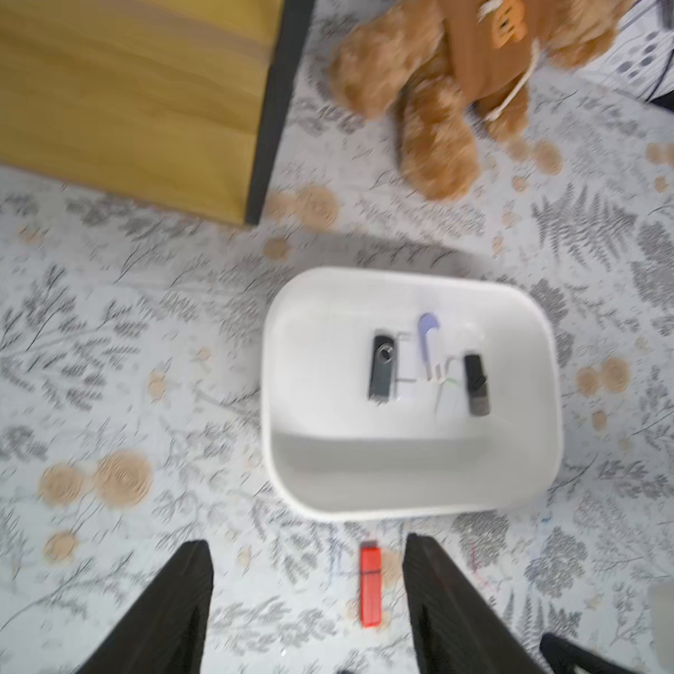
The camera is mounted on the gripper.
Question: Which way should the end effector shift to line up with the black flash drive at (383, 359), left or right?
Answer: It's right for the black flash drive at (383, 359).

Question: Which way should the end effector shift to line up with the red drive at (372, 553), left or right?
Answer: It's right for the red drive at (372, 553).

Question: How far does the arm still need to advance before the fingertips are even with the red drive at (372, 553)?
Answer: 14.5 cm or so.

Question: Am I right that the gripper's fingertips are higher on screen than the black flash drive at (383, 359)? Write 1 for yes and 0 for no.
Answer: 0.

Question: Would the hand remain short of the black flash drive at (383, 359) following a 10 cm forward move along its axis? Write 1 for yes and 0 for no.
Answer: 1

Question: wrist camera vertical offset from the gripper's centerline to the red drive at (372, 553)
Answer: 21.0 cm down in the tool frame.

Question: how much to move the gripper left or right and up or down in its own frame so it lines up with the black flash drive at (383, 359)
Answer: Go 7.8 cm right and 8.4 cm down.

